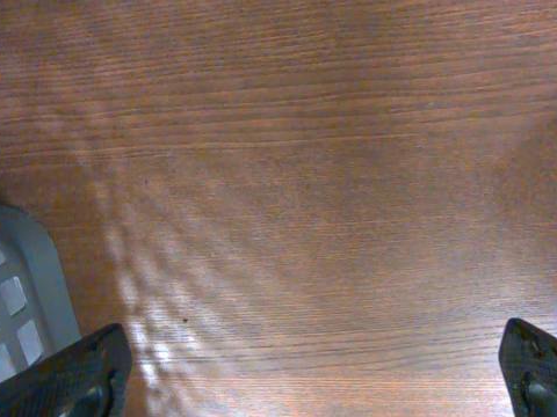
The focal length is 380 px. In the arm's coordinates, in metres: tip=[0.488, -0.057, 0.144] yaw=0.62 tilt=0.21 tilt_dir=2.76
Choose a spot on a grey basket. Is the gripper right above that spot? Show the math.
Grey basket: pixel (11, 323)
Spot straight below the gripper: (344, 197)
Error right in the image ≈ -0.192 m
Error up in the image ≈ -0.071 m
Image right, in the arm's axes = (cos(yaw), sin(yaw)) = (cos(0.62), sin(0.62)) = (0.814, 0.581)
Image up, in the arm's axes = (-sin(yaw), cos(yaw)) = (-0.581, 0.814)
Move = error right × image right + error up × image up = -0.192 × (0.814, 0.581) + (-0.071) × (-0.581, 0.814) = (-0.115, -0.169) m
Target = tip + move = (0.488, -0.057) + (-0.115, -0.169) = (0.373, -0.226) m
Length of the move = √((-0.115)² + (-0.169)²) = 0.204 m
Lined up (within 0.02 m)? 0.204 ≥ 0.02, so no
